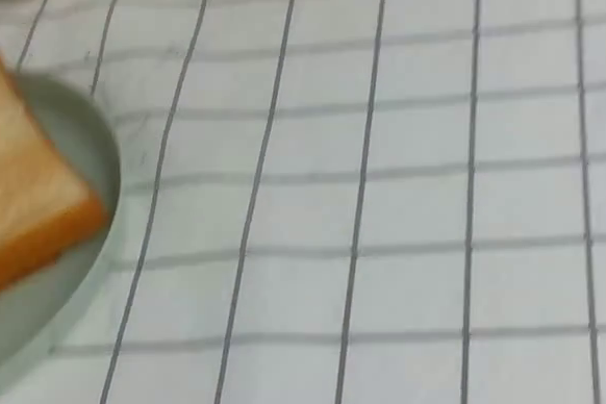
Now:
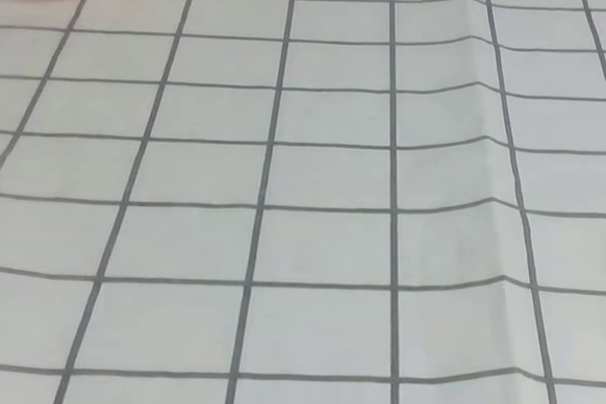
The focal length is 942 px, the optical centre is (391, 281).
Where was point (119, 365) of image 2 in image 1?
[380, 332]
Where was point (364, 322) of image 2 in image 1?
[564, 277]
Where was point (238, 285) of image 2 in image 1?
[461, 251]
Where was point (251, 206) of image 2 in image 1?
[464, 168]
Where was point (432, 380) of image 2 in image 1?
out of view
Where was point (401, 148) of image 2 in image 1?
[588, 89]
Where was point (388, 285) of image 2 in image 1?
[583, 237]
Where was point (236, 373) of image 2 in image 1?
[468, 332]
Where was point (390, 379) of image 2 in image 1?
[589, 329]
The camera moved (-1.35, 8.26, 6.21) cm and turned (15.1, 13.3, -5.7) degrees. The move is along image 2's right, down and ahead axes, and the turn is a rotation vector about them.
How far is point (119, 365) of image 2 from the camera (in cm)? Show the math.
Same point in image 1: (380, 332)
Lens distortion: small
Corrected for the turn = (380, 332) rotated by (-15.1, -13.3, 5.7) degrees = (131, 584)
Parallax in y = 584 − 365 = 219 px
Pixels from centre = 584 − 281 = 303 px
Depth = (focal length × move down − pixels from centre × move ahead) / parallax = (942 × 8.26 − 303 × 6.21) / 219 = (7780.92 − 1881.63) / 219 = 5899.29 / 219 = 26.9 cm
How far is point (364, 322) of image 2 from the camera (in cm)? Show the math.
Same point in image 1: (564, 277)
Lens distortion: small
Corrected for the turn = (564, 277) rotated by (-15.1, -13.3, 5.7) degrees = (332, 536)
Parallax in y = 536 − 322 = 214 px
Pixels from centre = 536 − 281 = 255 px
Depth = (focal length × move down − pixels from centre × move ahead) / parallax = (942 × 8.26 − 255 × 6.21) / 214 = (7780.92 − 1583.55) / 214 = 6197.37 / 214 = 29.0 cm
